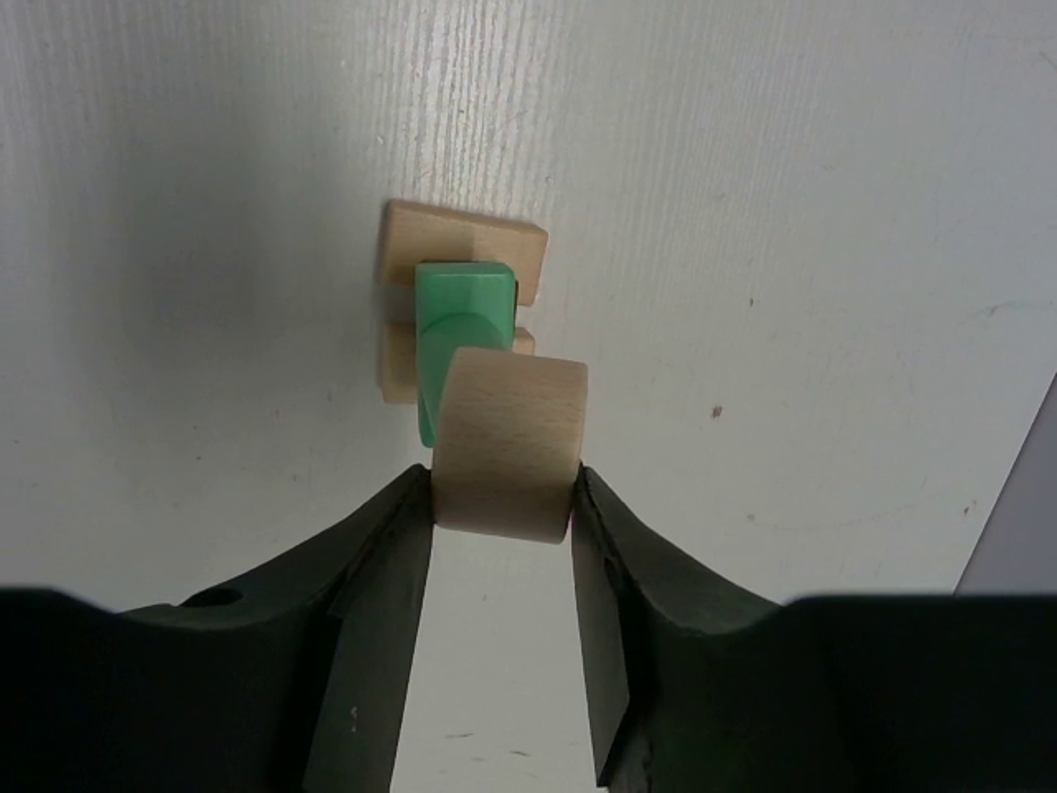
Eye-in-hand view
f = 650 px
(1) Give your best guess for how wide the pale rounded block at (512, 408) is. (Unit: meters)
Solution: It measures about 0.030 meters.
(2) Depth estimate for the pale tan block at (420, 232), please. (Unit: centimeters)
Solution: Close to 23.4 centimeters.
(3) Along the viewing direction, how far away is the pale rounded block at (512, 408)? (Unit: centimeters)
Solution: Close to 13.5 centimeters.
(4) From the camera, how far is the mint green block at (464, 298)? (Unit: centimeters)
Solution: Its depth is about 20.2 centimeters.
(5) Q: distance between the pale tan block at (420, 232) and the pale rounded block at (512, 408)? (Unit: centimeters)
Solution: ~12.3 centimeters
